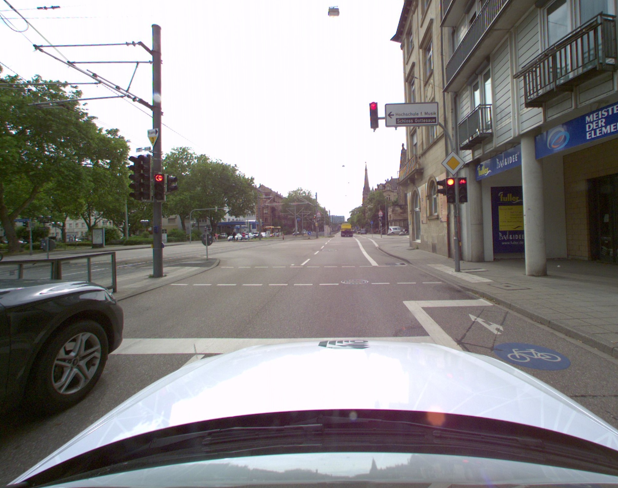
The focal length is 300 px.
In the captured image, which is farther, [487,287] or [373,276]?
[373,276]

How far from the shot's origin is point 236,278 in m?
9.54

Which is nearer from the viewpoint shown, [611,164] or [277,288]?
[277,288]

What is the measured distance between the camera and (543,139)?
7.20 meters

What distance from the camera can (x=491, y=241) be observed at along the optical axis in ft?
37.7

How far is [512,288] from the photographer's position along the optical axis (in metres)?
6.30

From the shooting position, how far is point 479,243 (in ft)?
37.4

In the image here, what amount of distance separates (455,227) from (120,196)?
4100cm

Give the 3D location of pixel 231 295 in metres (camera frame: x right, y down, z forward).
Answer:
(-1.72, 1.13, 7.14)

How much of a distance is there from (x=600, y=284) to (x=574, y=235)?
5993 millimetres

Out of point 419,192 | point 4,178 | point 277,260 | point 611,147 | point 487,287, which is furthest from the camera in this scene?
point 4,178

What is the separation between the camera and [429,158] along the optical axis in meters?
15.5

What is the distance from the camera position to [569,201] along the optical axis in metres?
10.8

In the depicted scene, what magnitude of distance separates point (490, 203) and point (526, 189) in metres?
3.81

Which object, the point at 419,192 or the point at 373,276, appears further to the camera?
the point at 419,192

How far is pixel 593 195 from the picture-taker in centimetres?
1000

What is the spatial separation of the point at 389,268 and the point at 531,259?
14.8ft

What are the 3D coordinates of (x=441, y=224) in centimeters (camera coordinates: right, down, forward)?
(641, -90, 1405)

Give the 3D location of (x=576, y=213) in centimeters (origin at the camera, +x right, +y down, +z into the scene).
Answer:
(1017, -114, 1052)

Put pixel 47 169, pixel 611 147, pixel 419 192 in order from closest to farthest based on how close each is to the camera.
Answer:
pixel 611 147 → pixel 419 192 → pixel 47 169

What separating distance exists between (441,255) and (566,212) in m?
5.12

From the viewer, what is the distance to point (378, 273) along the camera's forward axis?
9763 mm

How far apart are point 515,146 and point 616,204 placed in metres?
6.48
